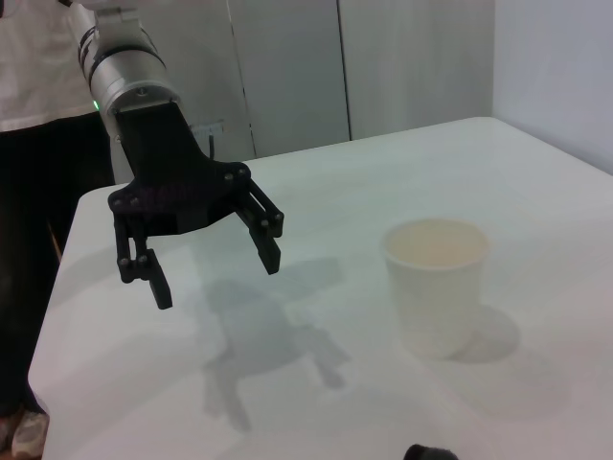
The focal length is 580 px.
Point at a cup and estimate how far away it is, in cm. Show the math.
Position in the image: (435, 256)
Edge pixels: (436, 218), (436, 357)
Apparent span = 357 - 218 = 139 px
True span ≈ 10.1 cm
Depth = focal length * true span / apparent span = 580 * 10.1 / 139 = 42.1 cm
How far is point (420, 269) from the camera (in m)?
0.373
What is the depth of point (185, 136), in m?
0.367
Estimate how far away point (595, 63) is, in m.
0.675
